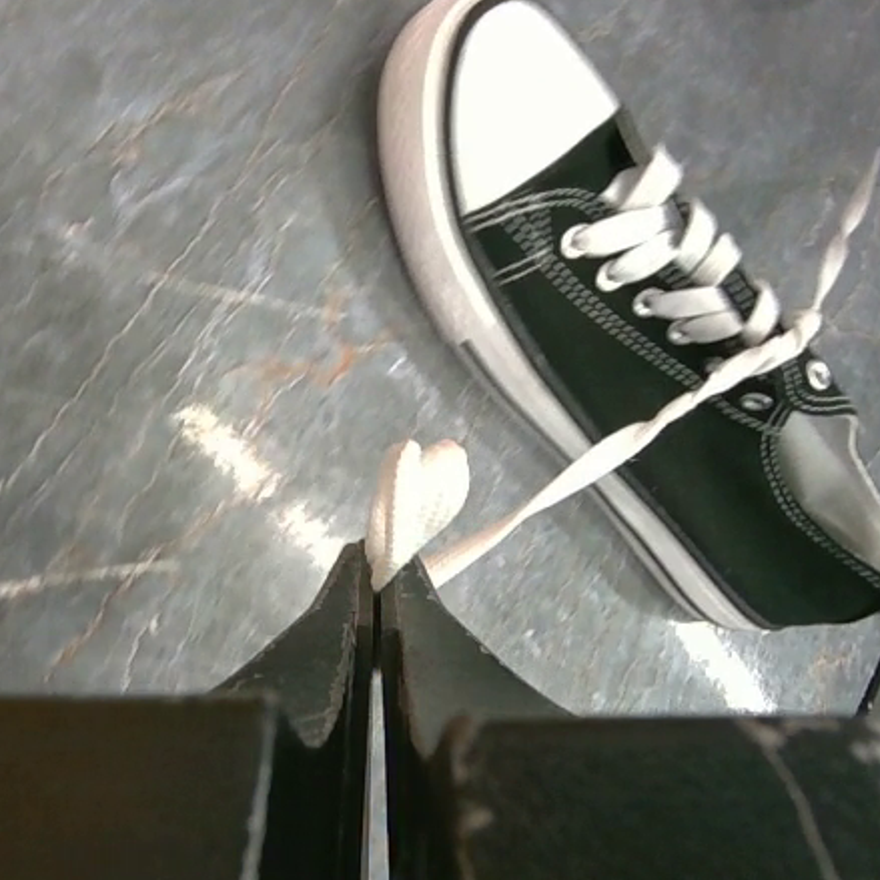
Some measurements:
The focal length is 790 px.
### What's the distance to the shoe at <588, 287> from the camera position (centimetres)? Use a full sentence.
The distance from the camera to the shoe at <588, 287> is 24 cm.

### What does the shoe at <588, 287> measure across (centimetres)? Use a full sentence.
The shoe at <588, 287> is approximately 8 cm in width.

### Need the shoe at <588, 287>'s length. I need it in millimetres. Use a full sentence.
Physically, the shoe at <588, 287> is about 247 mm in length.

